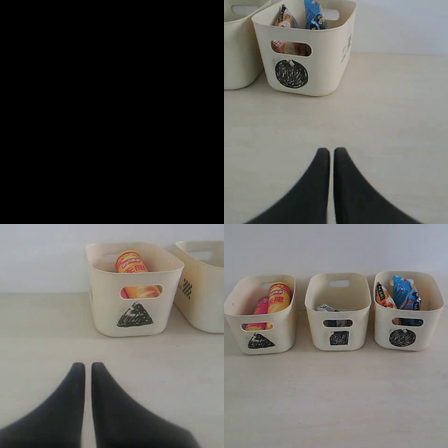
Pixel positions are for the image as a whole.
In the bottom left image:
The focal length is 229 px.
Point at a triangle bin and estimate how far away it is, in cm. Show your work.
Position in the image: (104, 313)
Edge pixels: (90, 290), (177, 288)
Size in pixels = sqrt((177 - 90)**2 + (290 - 288)**2) = 87 px
Actual size ~ 16.8 cm
Depth = focal length * actual size / size in pixels = 229 * 16.8 / 87 = 44.2 cm
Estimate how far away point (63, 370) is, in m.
0.399
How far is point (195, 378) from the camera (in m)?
0.385
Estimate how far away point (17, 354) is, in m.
0.434
